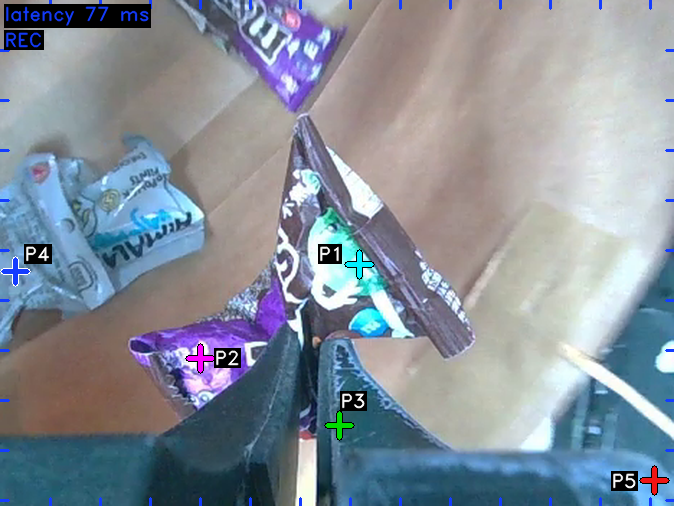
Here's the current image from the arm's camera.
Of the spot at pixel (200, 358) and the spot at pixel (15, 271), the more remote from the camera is the spot at pixel (15, 271).
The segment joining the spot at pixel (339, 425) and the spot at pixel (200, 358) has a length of 6.2 centimetres.
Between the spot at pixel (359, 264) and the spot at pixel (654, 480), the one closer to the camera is the spot at pixel (654, 480).
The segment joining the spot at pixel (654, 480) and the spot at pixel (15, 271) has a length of 32.6 centimetres.
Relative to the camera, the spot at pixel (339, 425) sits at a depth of 8.1 centimetres.
